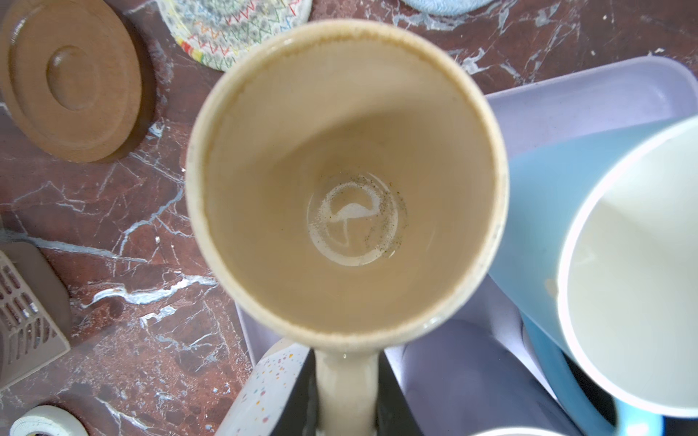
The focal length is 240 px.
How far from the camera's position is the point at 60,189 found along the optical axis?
0.645ft

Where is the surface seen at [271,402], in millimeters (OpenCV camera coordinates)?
(-38, 85, 121)

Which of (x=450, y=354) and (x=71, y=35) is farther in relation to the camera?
(x=71, y=35)

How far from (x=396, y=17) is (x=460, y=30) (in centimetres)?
4.1

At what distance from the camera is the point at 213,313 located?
0.203m

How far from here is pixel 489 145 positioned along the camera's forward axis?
0.216 feet

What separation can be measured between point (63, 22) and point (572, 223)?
30.0cm

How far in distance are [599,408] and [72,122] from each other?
0.344 metres

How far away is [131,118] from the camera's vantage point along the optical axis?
171 mm

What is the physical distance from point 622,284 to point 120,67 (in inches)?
12.31

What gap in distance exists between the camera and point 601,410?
102 millimetres

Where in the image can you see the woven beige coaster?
[233, 30]

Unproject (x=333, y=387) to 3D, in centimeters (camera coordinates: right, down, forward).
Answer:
(-0.4, 4.5, 7.0)

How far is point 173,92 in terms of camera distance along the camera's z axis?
177 mm

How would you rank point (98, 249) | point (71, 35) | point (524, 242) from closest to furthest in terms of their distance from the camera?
point (524, 242) < point (71, 35) < point (98, 249)

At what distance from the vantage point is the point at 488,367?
0.427 ft

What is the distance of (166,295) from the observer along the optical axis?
204 millimetres

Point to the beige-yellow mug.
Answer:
(344, 189)

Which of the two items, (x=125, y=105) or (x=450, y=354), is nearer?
(x=450, y=354)
